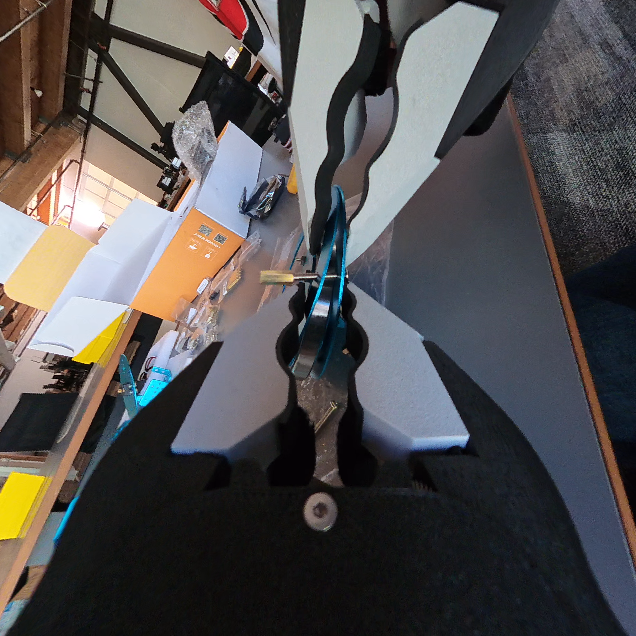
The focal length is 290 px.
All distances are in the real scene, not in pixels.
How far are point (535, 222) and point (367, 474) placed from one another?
0.147 meters

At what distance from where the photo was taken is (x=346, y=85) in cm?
11.3

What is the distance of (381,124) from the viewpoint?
0.930ft

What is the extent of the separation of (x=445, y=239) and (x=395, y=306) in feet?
0.162

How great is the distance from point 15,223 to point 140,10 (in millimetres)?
5991

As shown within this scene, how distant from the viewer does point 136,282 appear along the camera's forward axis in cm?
66.0

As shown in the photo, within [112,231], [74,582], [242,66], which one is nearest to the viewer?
[74,582]

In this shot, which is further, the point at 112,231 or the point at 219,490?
the point at 112,231

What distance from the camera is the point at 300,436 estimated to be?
18.4cm

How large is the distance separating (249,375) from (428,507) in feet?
0.176

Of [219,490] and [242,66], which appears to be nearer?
[219,490]

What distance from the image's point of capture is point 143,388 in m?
0.490

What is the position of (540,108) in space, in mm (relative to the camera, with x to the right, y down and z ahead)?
(839, -786, 1032)

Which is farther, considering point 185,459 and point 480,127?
point 480,127

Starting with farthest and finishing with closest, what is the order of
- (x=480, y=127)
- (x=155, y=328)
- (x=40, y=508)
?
1. (x=155, y=328)
2. (x=40, y=508)
3. (x=480, y=127)

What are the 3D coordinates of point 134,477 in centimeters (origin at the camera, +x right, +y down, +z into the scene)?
(-3.7, 3.2, 6.0)

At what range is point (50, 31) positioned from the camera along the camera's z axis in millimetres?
4515

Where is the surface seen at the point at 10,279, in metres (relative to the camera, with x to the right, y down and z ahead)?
(-1.071, -0.134, 1.039)

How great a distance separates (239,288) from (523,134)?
1278mm

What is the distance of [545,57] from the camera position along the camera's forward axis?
1.103 metres

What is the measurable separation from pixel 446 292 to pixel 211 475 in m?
0.139

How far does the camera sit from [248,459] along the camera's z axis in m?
0.065

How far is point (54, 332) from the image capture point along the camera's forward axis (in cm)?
63.3
